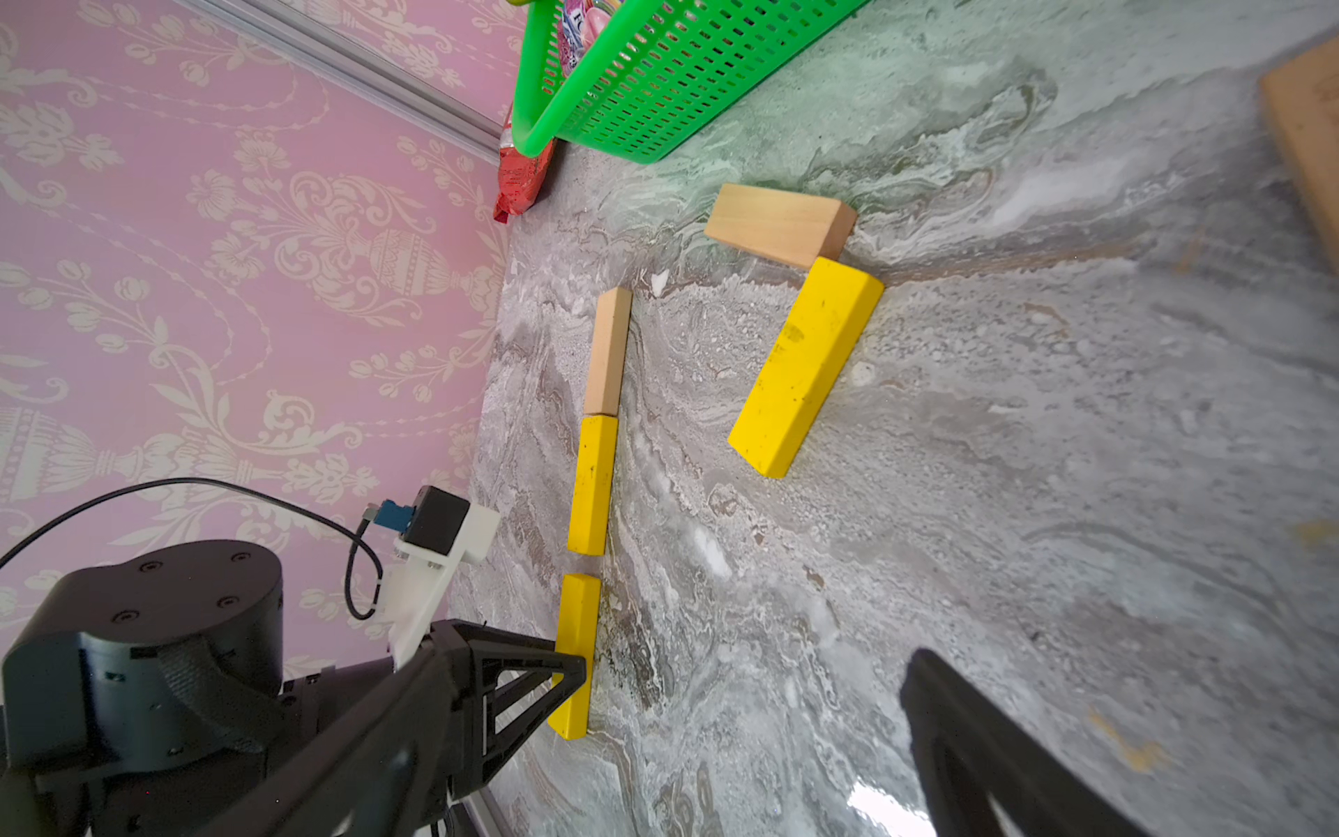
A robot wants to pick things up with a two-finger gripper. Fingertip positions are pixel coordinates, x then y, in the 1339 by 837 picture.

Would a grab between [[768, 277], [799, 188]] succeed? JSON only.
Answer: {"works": true}

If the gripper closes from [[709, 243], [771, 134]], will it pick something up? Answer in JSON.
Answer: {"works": false, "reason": "off_balance"}

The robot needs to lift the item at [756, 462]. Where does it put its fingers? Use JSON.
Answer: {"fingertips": [[789, 293], [856, 186]]}

